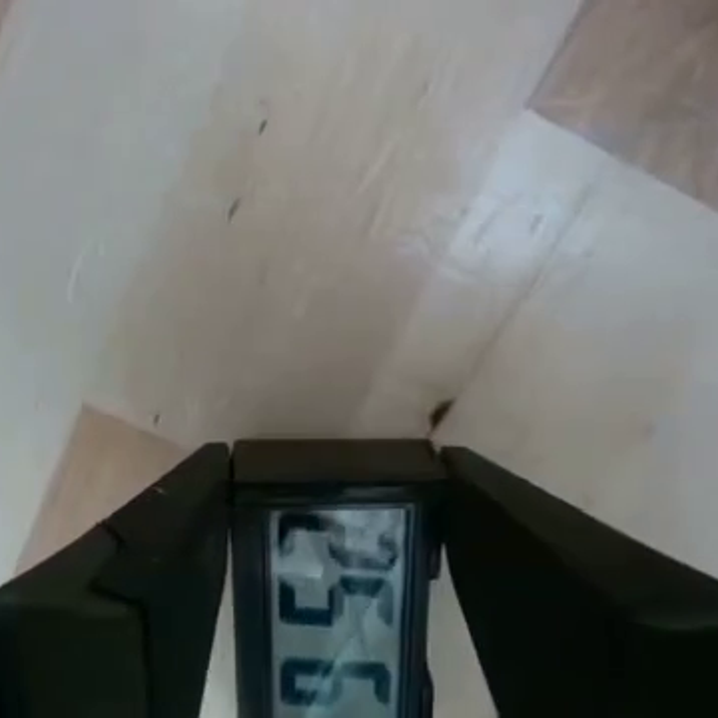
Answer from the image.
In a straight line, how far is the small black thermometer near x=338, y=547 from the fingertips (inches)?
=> approximately 0.6 in
